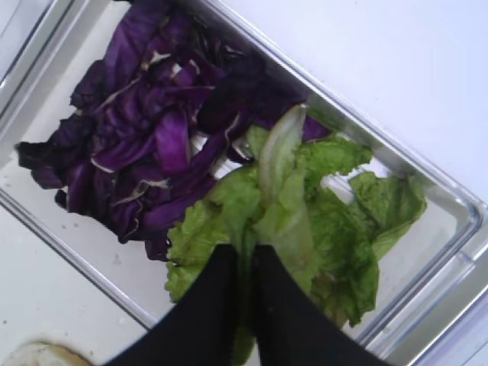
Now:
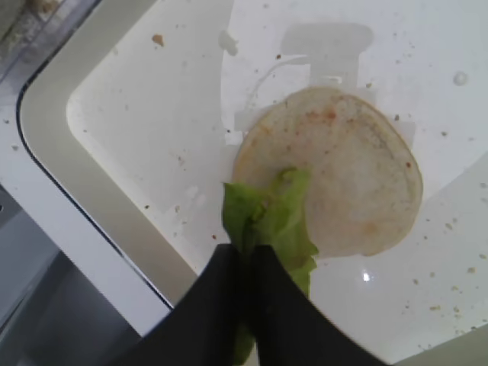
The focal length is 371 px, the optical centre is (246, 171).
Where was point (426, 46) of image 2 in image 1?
[90, 304]
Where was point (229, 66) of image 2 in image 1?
out of view
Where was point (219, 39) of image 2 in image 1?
out of view
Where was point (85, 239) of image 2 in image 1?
out of view
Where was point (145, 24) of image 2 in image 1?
out of view
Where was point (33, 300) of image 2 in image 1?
out of view
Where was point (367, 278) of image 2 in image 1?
out of view
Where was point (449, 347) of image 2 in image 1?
out of view
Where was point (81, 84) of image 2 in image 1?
out of view
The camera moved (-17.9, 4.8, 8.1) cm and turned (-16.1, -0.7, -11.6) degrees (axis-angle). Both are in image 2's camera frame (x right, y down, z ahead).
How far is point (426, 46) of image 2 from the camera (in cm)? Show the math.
Match in image 1: (90, 304)
Lens distortion: small
With the camera's turn undone = (90, 304) rotated by (16.1, 0.7, 11.6) degrees = (90, 164)
Shift in x = 90 - 426 = -336 px
Pixels from centre = 90 - 246 = -156 px
Depth = (focal length × move right - pixels from centre × move ahead) / shift = (371 × (-17.9) - (-156) × 8.1) / (-336) = (-6640.9 - (-1263.6)) / (-336) = -5377.3 / (-336) = 16.0 cm
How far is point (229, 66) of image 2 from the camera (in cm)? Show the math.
Match in image 1: out of view, so can't triangulate
Depth ≈ 18.3 cm
